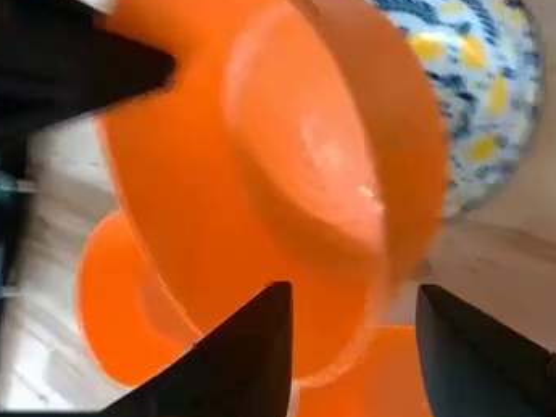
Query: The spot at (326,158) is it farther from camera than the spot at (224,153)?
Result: Nope.
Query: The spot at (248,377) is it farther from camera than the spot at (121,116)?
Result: Nope.
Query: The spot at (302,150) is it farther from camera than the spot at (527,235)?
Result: Nope.
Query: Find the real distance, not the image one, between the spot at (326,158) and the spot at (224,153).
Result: 4.6 cm.
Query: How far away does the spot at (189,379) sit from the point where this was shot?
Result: 6.5 cm.
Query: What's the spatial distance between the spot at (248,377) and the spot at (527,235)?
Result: 22.5 cm.
